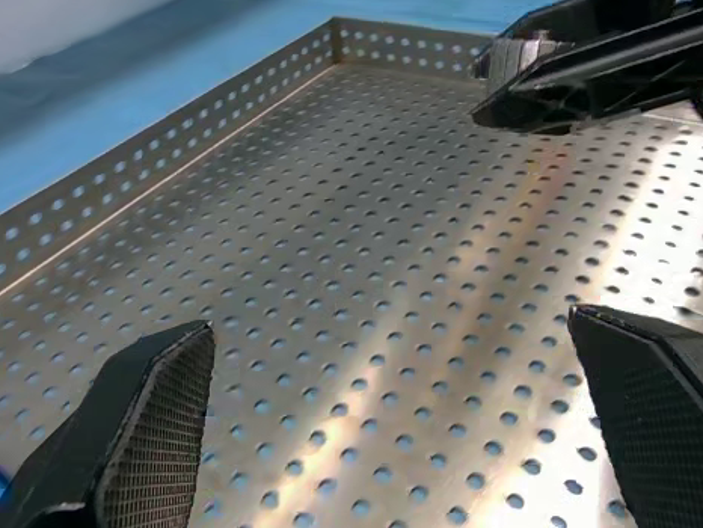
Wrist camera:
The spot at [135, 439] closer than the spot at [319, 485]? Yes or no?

Yes

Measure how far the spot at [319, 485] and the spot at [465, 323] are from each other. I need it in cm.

9.4

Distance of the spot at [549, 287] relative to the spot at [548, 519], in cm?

10.7

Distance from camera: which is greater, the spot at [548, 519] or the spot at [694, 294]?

spot at [694, 294]

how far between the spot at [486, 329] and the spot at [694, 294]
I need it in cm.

9.7

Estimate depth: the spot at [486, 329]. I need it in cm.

25.6

